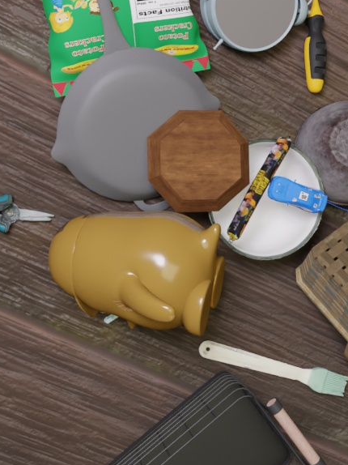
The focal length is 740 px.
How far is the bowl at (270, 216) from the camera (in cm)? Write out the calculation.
Edges: (300, 152), (240, 255)
Real span ≈ 15.4 cm
Span in the image = √((300 - 240)² + (255 - 152)²) = 119 px
Distance = focal length · real span / span in the image = 740 · 15.4 / 119 = 95.8 cm
